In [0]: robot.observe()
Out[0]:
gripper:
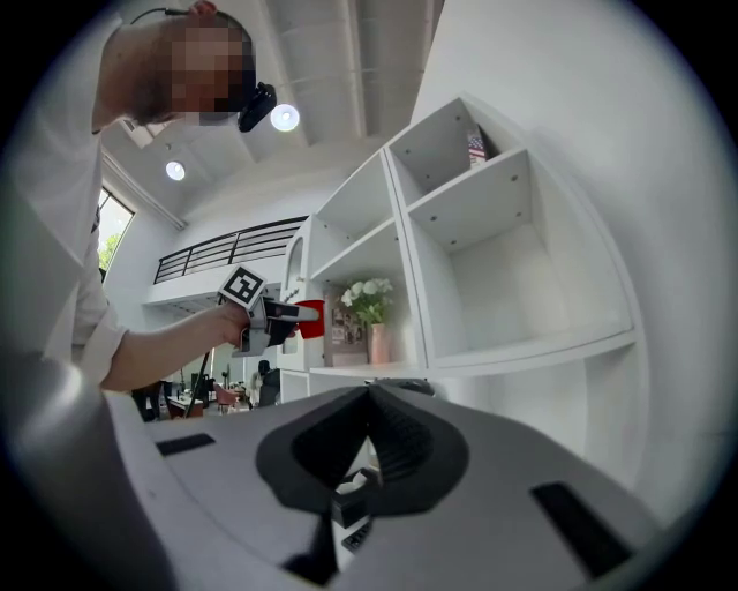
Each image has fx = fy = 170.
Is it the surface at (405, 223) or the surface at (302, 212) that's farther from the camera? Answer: The surface at (302, 212)
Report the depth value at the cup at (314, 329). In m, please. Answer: 0.353 metres
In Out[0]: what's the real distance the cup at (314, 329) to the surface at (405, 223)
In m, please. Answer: 0.292 metres
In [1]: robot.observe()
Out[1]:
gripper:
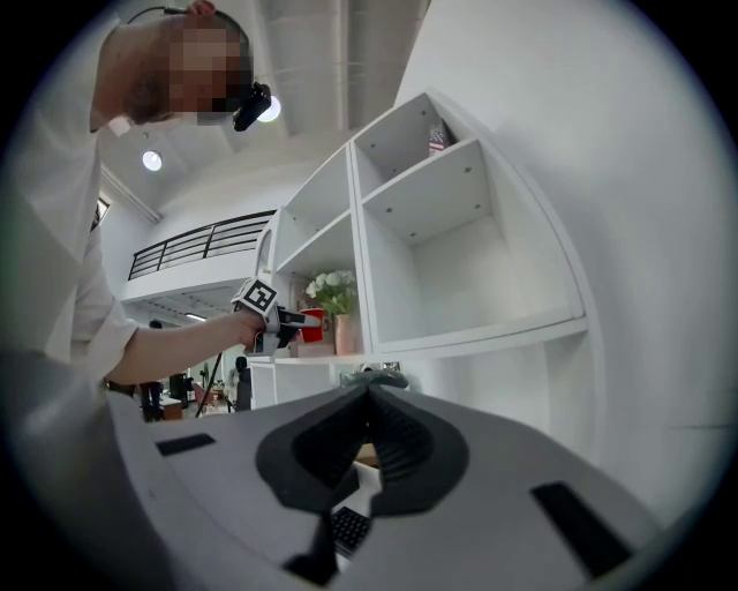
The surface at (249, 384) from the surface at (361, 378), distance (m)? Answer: 1.373 metres
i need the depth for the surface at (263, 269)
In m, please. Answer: 0.580 metres
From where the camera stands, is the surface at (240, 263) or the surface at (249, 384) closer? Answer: The surface at (249, 384)
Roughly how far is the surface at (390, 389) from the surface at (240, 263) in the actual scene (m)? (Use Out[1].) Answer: 2.866 metres
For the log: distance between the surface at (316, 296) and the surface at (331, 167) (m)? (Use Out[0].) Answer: 3.875 metres
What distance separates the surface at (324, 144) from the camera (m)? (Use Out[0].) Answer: 3.480 metres
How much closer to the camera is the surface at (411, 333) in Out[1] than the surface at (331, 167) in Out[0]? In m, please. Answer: 2.864 metres
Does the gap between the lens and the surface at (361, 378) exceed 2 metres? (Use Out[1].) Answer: No
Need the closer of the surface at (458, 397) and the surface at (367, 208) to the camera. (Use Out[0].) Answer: The surface at (367, 208)
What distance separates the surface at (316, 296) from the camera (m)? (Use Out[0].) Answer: 0.615 metres
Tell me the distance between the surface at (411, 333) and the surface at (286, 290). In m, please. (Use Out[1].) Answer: 0.474 metres
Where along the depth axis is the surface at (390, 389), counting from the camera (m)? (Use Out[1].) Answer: 0.100 metres
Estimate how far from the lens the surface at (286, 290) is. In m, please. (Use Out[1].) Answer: 0.607 metres
